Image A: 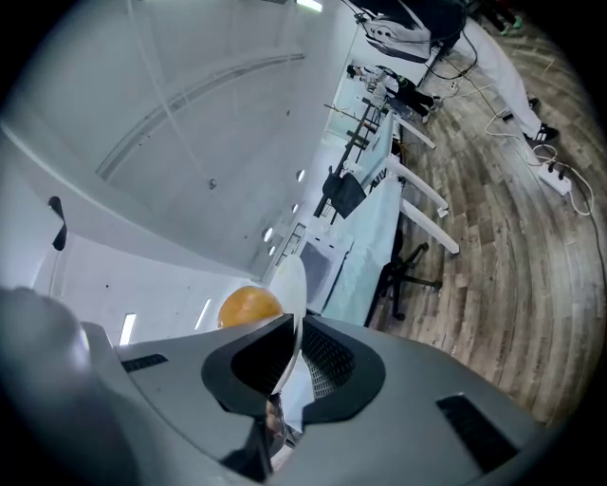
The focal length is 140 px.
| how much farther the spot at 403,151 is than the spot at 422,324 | 130.3 centimeters. |
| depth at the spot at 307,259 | 73.9 centimeters. |
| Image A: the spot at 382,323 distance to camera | 114.2 centimeters. |
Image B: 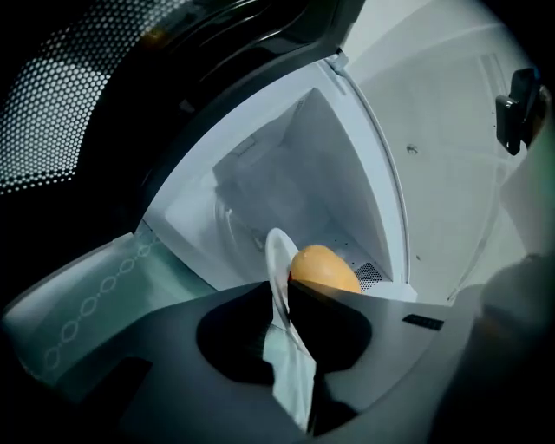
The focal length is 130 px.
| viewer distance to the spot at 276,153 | 33.3 centimeters. |
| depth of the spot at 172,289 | 11.8 centimeters. |
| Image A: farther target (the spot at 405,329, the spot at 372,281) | The spot at 405,329. |
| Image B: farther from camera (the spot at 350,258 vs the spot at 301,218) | The spot at 301,218. |
